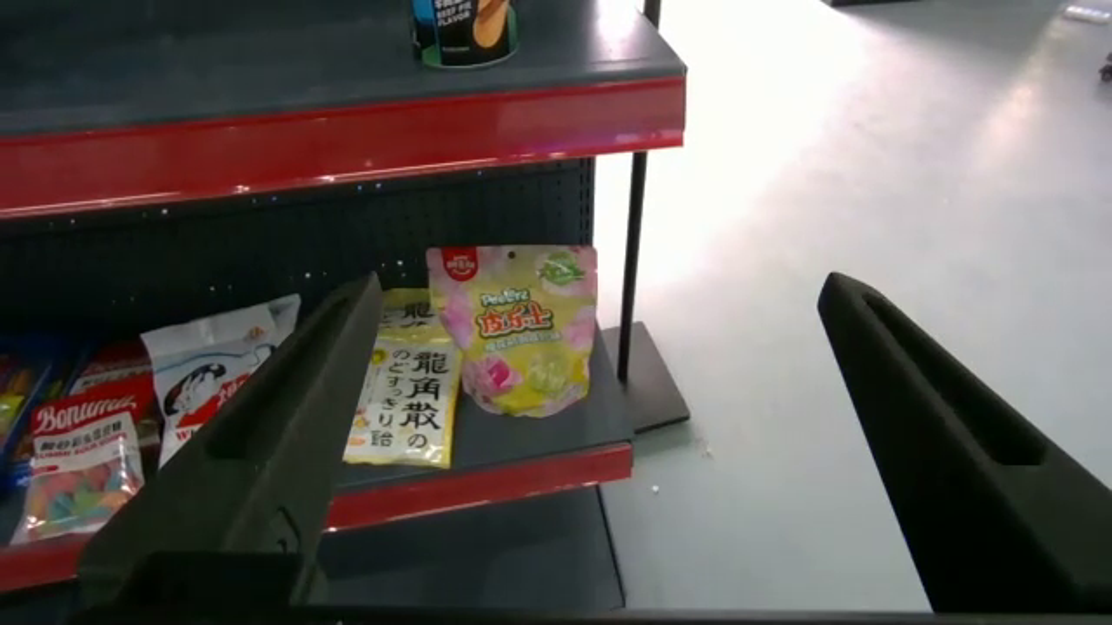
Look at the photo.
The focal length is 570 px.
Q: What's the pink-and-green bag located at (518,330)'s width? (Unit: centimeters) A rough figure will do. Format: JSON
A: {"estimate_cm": 16}
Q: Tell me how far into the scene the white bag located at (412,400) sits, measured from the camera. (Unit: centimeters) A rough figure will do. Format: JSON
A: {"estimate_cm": 66}
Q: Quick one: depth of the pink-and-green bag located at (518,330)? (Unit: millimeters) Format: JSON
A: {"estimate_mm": 600}
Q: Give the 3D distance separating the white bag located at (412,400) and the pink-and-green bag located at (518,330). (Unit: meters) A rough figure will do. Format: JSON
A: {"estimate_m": 0.16}
